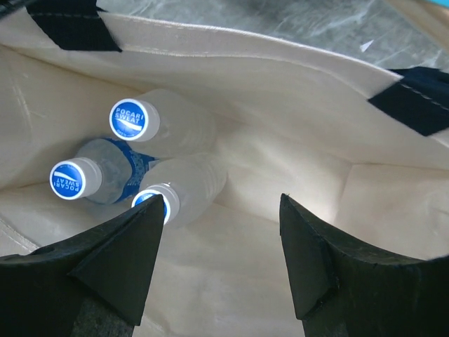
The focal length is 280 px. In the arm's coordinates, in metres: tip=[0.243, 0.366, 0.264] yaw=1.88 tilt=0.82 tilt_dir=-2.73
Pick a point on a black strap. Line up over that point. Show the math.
Black strap: pixel (415, 101)
Going straight down, the gripper lands at: (248, 168)
Error right in the image ≈ 0.098 m
Error up in the image ≈ 0.052 m
Image right, in the arm's axes = (cos(yaw), sin(yaw)) = (cos(1.88), sin(1.88)) = (-0.304, 0.953)
Image up, in the arm's axes = (-sin(yaw), cos(yaw)) = (-0.953, -0.304)
Move = error right × image right + error up × image up = 0.098 × (-0.304, 0.953) + 0.052 × (-0.953, -0.304) = (-0.079, 0.078) m
Target = tip + move = (0.243, 0.366) + (-0.079, 0.078) = (0.164, 0.444) m
Distance to move = √((-0.079)² + 0.078²) = 0.111 m
Lined up before moving (within 0.02 m)? 0.111 ≥ 0.02, so no
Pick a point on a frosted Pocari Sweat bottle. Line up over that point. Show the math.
Frosted Pocari Sweat bottle: pixel (105, 173)
Going straight down, the gripper lands at: (248, 168)
Error right in the image ≈ -0.105 m
Error up in the image ≈ 0.008 m
Image right, in the arm's axes = (cos(yaw), sin(yaw)) = (cos(1.88), sin(1.88)) = (-0.304, 0.953)
Image up, in the arm's axes = (-sin(yaw), cos(yaw)) = (-0.953, -0.304)
Move = error right × image right + error up × image up = -0.105 × (-0.304, 0.953) + 0.008 × (-0.953, -0.304) = (0.024, -0.102) m
Target = tip + move = (0.243, 0.366) + (0.024, -0.102) = (0.267, 0.264) m
Distance to move = √(0.024² + (-0.102)²) = 0.105 m
Lined up before moving (within 0.02 m)? 0.105 ≥ 0.02, so no
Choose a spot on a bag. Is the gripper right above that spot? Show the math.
Bag: pixel (302, 133)
Going straight down, the gripper lands at: (248, 168)
Error right in the image ≈ 0.070 m
Error up in the image ≈ 0.047 m
Image right, in the arm's axes = (cos(yaw), sin(yaw)) = (cos(1.88), sin(1.88)) = (-0.304, 0.953)
Image up, in the arm's axes = (-sin(yaw), cos(yaw)) = (-0.953, -0.304)
Move = error right × image right + error up × image up = 0.070 × (-0.304, 0.953) + 0.047 × (-0.953, -0.304) = (-0.066, 0.052) m
Target = tip + move = (0.243, 0.366) + (-0.066, 0.052) = (0.177, 0.418) m
Distance to move = √((-0.066)² + 0.052²) = 0.084 m
Lined up (within 0.02 m)? 0.084 ≥ 0.02, so no
